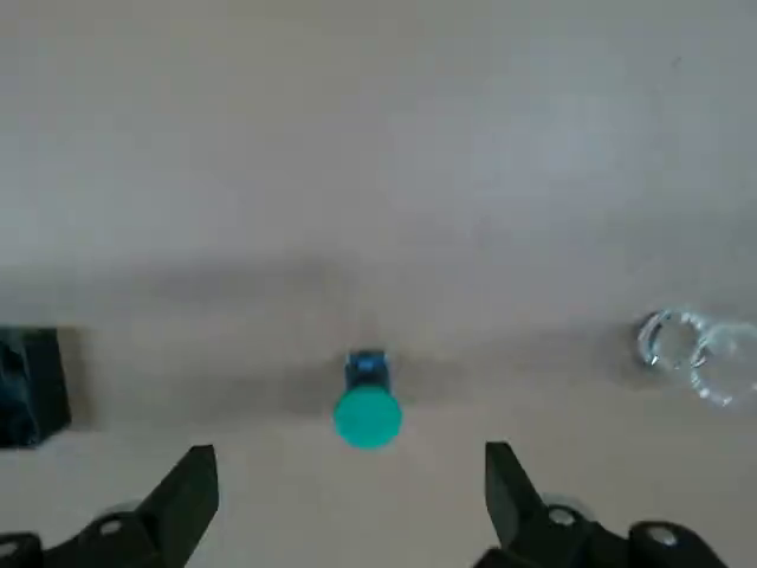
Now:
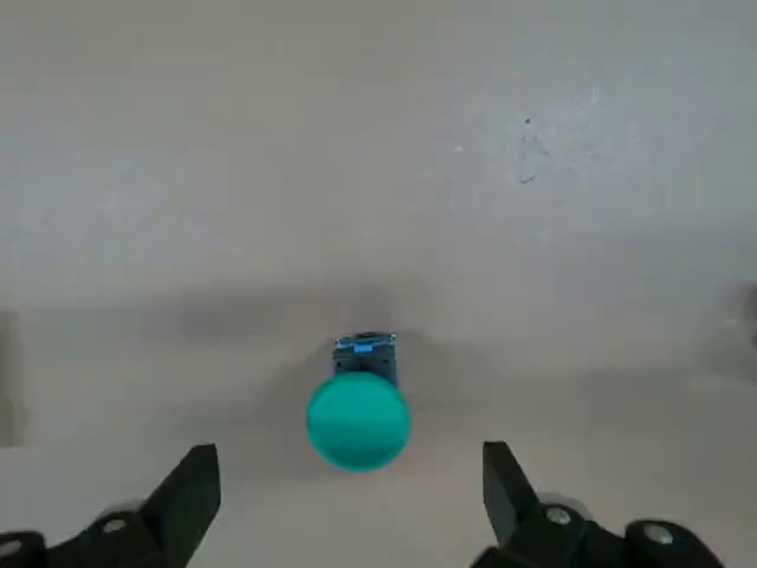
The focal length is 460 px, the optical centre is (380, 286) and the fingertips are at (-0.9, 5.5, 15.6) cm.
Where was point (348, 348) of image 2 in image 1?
[354, 363]
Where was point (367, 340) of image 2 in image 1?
[369, 358]
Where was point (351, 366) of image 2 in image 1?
[359, 378]
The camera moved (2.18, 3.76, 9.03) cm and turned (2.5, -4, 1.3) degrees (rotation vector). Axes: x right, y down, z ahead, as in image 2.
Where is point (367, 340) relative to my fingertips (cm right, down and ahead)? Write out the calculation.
In image 1: (369, 358)
Lens distortion: small
Corrected for the turn = (369, 358) rotated by (-2.5, 4, -1.3) degrees = (403, 379)
Disparity in y = 379 - 340 = 39 px
Pixels from centre = 379 - 286 = 93 px
Depth = (focal length × move down - pixels from centre × move ahead) / disparity = (460 × 3.76 - 93 × 9.03) / 39 = (1729.6 - 839.79) / 39 = 889.81 / 39 = 22.8 cm
Right of the camera = (x - centre x) × depth / focal length = (367 - 380) × 22.8 / 460 = -0.6 cm
Down from the camera = (y - centre y) × depth / focal length = (340 - 286) × 22.8 / 460 = 2.7 cm
From the fingertips = (right, down, depth) - fingertips = (-0.6, 2.7, 22.8) - (-0.9, 5.5, 15.6) = (0.3, -2.8, 7.2) cm
Is that point where the fingertips would close? no
